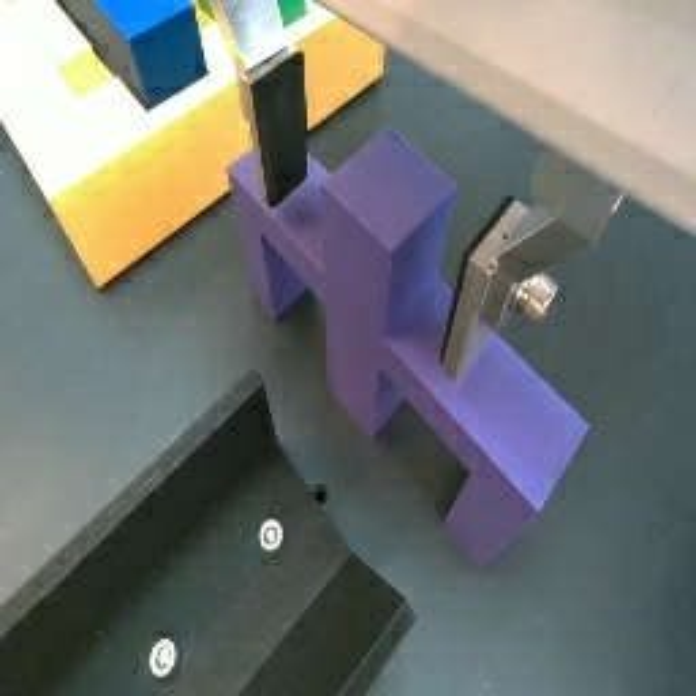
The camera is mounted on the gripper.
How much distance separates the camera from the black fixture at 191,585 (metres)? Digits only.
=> 0.170
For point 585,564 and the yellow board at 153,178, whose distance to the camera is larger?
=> yellow board at 153,178
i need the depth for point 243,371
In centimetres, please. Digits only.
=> 21.9
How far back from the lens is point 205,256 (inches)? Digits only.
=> 9.9
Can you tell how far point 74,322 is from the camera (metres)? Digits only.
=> 0.231
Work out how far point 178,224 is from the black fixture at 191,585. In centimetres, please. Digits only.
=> 15.6
